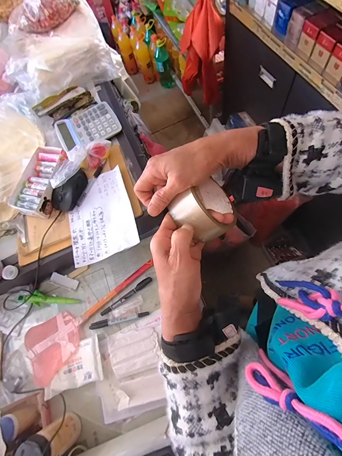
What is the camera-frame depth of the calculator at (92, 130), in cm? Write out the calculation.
Edges: (58, 139), (115, 114)
True size across the view ≈ 16.6 cm
Size in pixels = √((115 - 58)² + (139 - 114)²) = 62 px
Focal length ≈ 230 px
Depth = focal length × true size / size in pixels = 230 × 16.6 / 62 = 61.6 cm
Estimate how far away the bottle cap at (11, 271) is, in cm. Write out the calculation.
Edges: (1, 272), (18, 272)
True size across the view ≈ 3.9 cm
Size in pixels = 18 - 1 = 17 px
Depth = focal length × true size / size in pixels = 230 × 3.9 / 17 = 52.8 cm
